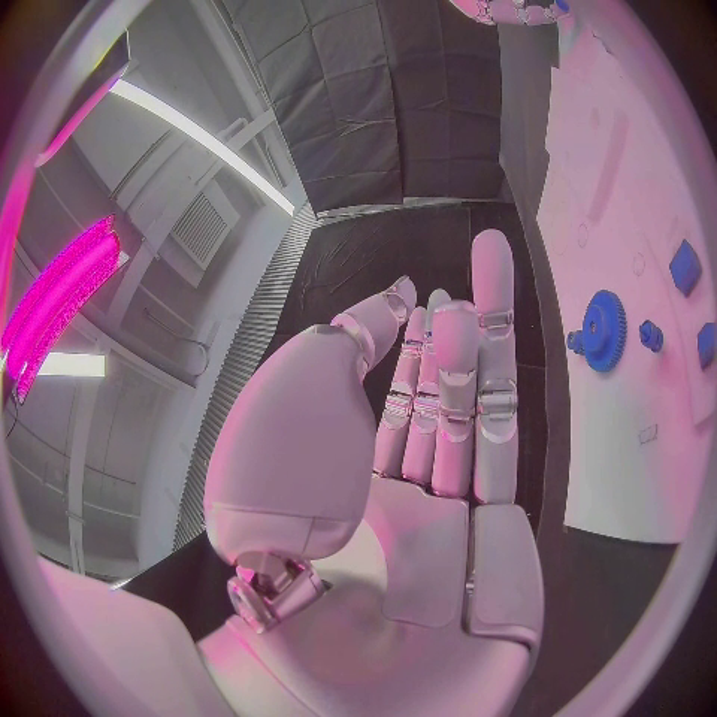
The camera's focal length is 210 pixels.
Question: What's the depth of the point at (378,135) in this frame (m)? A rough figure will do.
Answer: 0.83

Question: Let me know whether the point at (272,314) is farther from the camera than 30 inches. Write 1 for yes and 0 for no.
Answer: 1

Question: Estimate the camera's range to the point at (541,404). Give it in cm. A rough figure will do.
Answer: 55

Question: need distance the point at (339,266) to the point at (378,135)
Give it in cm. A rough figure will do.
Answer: 64

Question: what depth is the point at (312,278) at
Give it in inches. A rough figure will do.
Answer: 46

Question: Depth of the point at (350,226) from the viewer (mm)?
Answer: 1228

